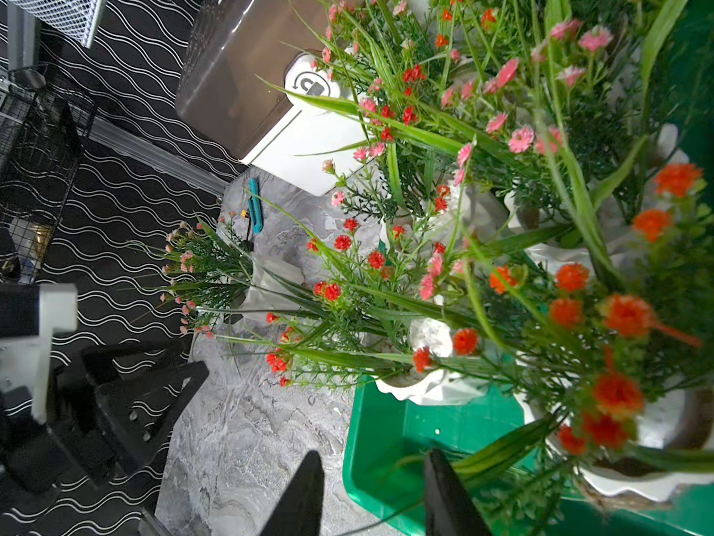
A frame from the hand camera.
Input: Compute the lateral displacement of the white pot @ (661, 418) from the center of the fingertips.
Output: 127 mm right, more or less.
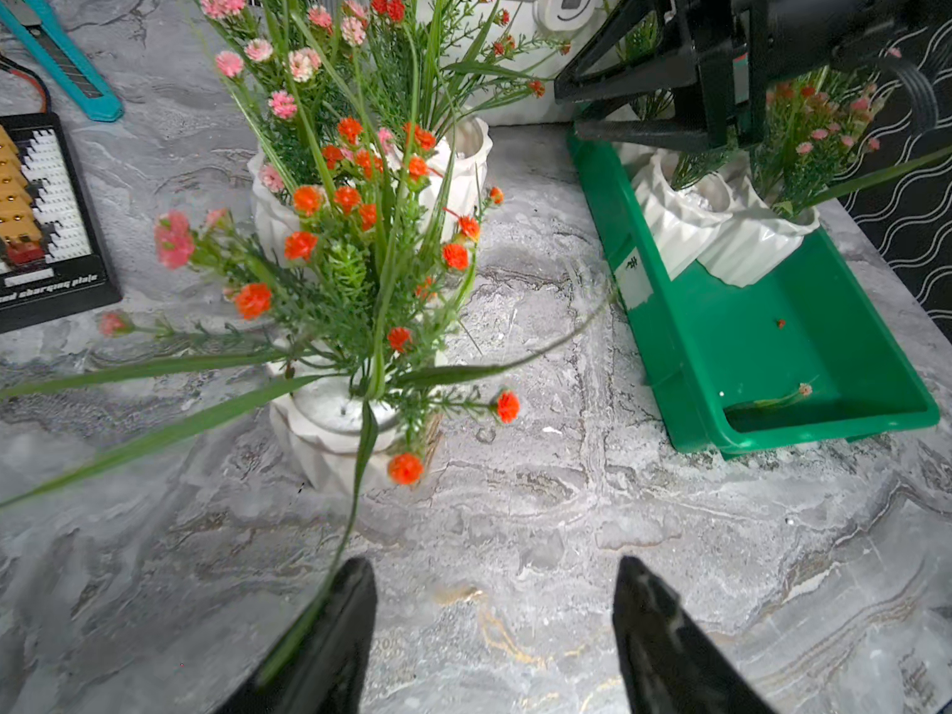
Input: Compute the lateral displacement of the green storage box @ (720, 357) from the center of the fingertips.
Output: 210 mm right, more or less.
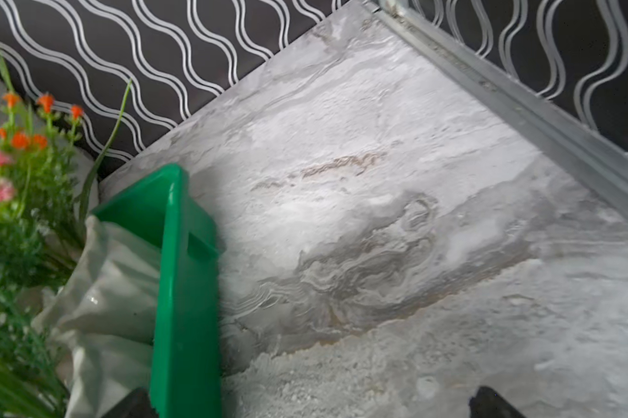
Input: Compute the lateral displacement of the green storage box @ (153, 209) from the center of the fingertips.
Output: 139 mm left, more or less.
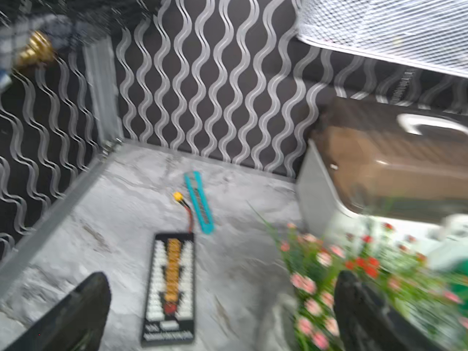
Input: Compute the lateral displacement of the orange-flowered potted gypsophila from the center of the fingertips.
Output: 178 mm right, more or less.
